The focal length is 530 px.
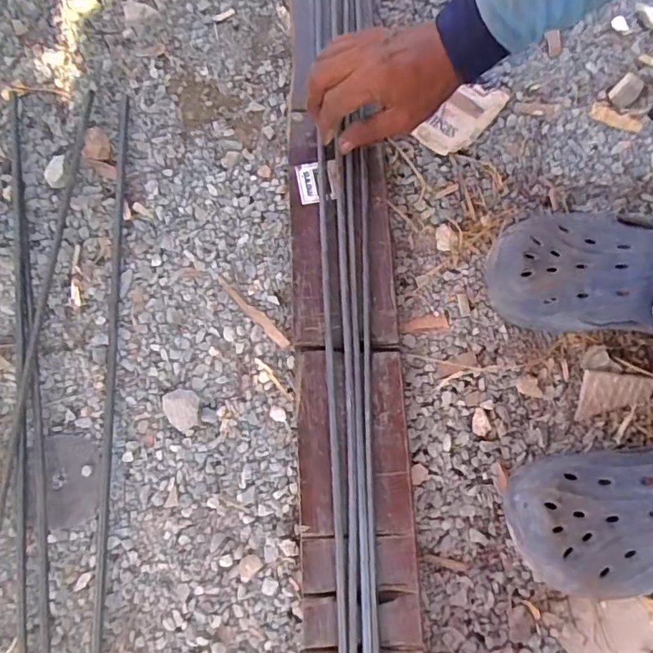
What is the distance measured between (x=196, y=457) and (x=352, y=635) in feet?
0.62

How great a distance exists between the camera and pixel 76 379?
1.525 feet

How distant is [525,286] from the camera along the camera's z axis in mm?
440

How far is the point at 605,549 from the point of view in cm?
38.6

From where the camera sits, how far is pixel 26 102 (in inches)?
21.01

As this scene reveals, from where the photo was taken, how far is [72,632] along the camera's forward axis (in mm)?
410

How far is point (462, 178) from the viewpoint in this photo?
1.695ft

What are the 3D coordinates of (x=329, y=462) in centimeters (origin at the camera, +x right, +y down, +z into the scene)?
(0.2, 11.2, 43.1)

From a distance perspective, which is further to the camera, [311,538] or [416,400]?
[416,400]

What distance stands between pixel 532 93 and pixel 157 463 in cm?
51.9

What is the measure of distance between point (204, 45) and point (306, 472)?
448mm

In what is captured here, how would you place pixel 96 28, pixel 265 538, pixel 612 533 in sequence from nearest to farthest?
pixel 612 533 → pixel 265 538 → pixel 96 28

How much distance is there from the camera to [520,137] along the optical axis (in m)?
0.54

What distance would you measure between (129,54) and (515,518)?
0.57 m

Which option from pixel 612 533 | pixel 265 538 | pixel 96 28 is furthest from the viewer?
pixel 96 28

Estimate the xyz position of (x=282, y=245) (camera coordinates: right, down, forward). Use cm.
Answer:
(-4.2, -7.7, 50.2)

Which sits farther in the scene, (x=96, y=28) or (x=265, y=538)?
(x=96, y=28)

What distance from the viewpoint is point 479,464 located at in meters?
0.45

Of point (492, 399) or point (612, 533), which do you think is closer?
point (612, 533)

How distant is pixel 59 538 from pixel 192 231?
289mm

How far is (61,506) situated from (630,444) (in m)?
0.48

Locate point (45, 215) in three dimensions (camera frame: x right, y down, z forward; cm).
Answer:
(-26.6, -10.5, 50.2)

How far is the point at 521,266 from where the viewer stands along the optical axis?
0.44 m
